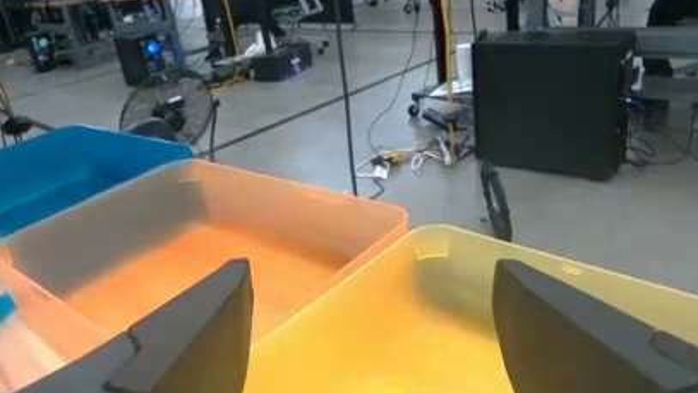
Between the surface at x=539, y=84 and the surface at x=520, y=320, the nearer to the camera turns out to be the surface at x=520, y=320.
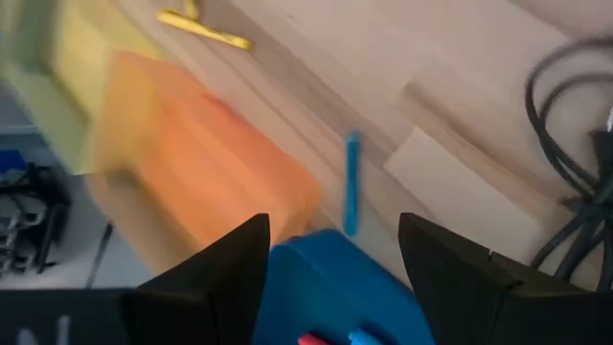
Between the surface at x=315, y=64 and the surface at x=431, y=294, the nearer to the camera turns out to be the surface at x=431, y=294.
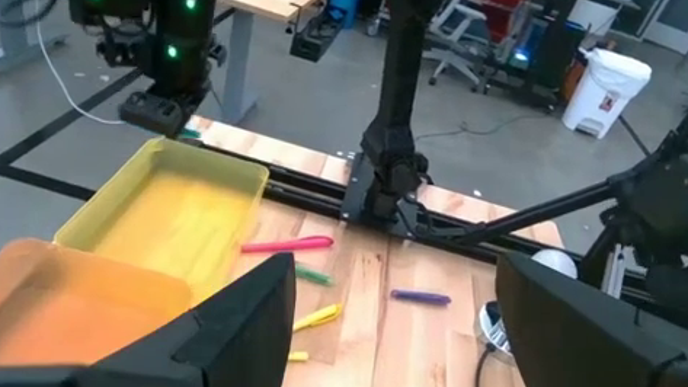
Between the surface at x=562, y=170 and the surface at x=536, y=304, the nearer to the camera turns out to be the surface at x=536, y=304.
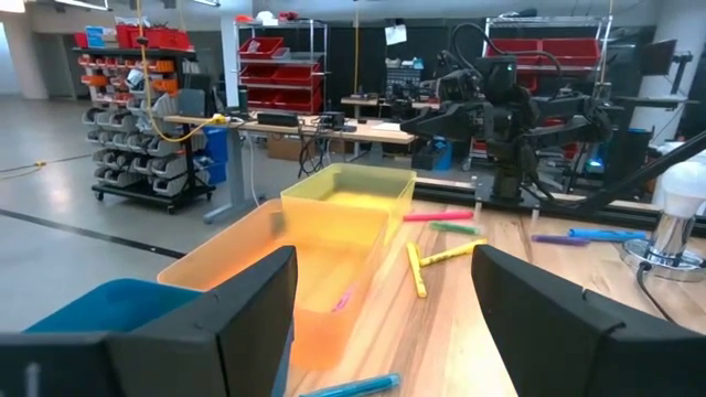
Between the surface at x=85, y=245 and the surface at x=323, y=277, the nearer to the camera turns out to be the surface at x=323, y=277.
